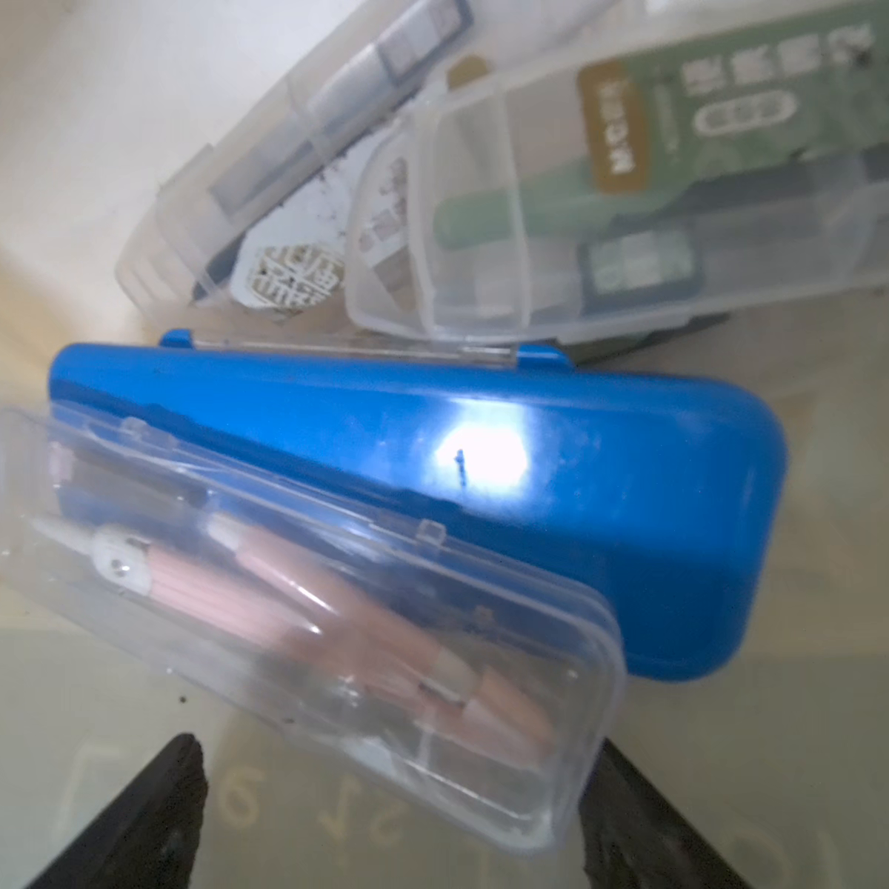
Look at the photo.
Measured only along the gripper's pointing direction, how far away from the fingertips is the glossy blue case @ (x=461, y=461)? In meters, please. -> 0.024 meters
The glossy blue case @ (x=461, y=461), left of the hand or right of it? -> Right
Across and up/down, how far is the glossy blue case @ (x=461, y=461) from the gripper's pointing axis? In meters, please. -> Right 0.014 meters, up 0.045 meters
